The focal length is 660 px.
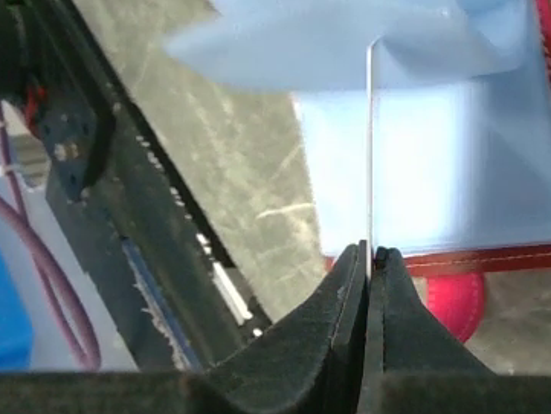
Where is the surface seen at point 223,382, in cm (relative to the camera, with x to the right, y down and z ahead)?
(-0.5, 2.0, 7.7)

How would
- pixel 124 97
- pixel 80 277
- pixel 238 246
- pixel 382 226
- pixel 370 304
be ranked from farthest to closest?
1. pixel 80 277
2. pixel 124 97
3. pixel 238 246
4. pixel 382 226
5. pixel 370 304

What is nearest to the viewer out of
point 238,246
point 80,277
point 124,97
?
point 238,246

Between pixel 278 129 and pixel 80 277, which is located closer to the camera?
pixel 278 129

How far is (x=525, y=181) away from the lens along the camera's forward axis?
0.509 feet

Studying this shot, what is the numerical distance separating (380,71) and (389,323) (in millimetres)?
84

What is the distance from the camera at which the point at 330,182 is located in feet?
0.668

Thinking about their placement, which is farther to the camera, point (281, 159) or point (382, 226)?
point (281, 159)

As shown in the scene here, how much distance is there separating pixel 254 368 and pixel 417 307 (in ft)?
0.106

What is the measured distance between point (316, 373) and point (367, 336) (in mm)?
17

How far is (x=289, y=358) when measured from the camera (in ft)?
0.279

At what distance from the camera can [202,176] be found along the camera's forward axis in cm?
30.5

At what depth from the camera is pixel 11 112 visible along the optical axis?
48.4 cm

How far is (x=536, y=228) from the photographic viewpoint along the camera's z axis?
0.510ft

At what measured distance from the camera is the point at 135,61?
1.103 feet

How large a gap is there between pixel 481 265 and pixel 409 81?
5.3 cm

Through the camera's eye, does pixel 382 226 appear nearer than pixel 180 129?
Yes

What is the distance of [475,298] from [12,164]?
15.43 inches

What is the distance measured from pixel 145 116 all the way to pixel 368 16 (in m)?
0.211

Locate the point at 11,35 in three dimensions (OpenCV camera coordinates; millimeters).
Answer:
(-142, -94, 389)

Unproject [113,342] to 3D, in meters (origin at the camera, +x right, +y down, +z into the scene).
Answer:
(-0.092, 0.079, 0.415)

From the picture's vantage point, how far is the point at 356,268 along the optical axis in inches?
4.93

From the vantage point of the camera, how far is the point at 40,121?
41.8 centimetres
